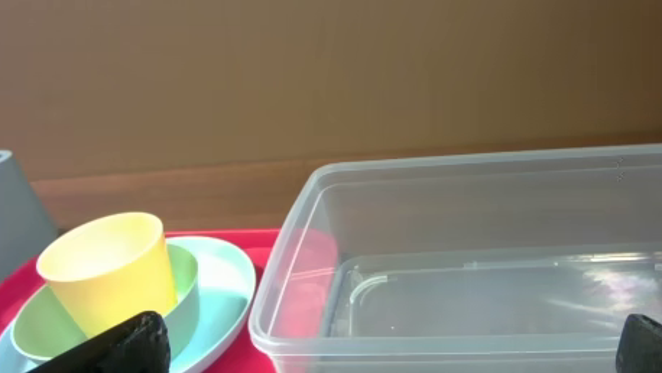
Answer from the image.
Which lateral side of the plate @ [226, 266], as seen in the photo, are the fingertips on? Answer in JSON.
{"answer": "right"}
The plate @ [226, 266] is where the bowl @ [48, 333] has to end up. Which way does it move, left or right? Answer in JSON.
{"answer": "right"}
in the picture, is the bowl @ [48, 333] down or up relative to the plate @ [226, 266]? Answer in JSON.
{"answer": "down"}
